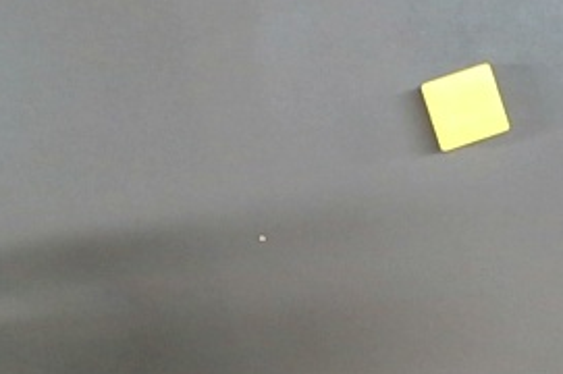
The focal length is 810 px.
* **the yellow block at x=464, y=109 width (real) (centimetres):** 5.2
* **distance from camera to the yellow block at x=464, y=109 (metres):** 0.552
